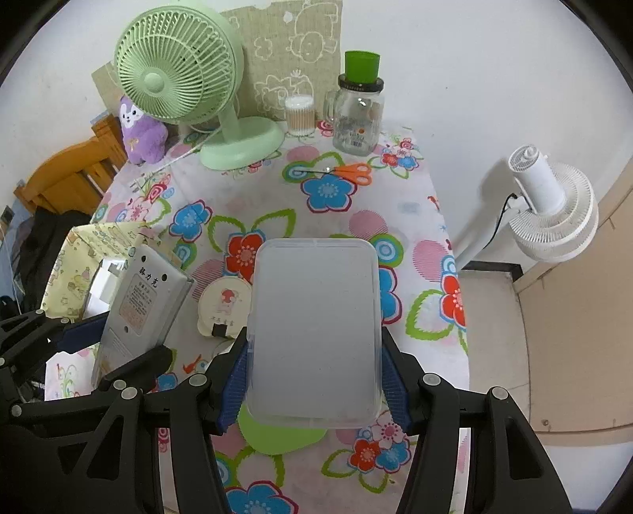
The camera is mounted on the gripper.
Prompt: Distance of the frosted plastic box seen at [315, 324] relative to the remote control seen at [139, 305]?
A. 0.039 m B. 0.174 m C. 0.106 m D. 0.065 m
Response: C.

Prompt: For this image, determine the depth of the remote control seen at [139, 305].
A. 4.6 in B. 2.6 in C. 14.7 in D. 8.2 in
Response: A.

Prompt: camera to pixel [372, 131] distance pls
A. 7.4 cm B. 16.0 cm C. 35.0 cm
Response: C.

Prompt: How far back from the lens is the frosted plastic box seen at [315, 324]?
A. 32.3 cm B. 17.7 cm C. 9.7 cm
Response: C.

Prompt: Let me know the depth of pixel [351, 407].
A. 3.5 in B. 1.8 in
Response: A.

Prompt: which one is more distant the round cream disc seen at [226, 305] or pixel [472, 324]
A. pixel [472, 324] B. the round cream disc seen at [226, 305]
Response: A.

